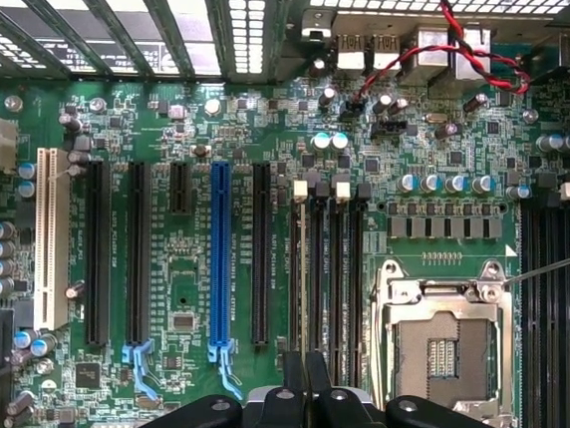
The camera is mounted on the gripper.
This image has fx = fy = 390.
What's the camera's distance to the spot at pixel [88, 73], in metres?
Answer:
Around 0.193m.
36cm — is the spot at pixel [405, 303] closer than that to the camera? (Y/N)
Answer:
Y
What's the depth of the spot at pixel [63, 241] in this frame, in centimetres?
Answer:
That's 18.7cm.
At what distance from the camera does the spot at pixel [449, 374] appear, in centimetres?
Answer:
I'd say 20.6cm.
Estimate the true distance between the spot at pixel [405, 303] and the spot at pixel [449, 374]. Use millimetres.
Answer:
approx 45mm
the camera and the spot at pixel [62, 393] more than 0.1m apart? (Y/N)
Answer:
Y
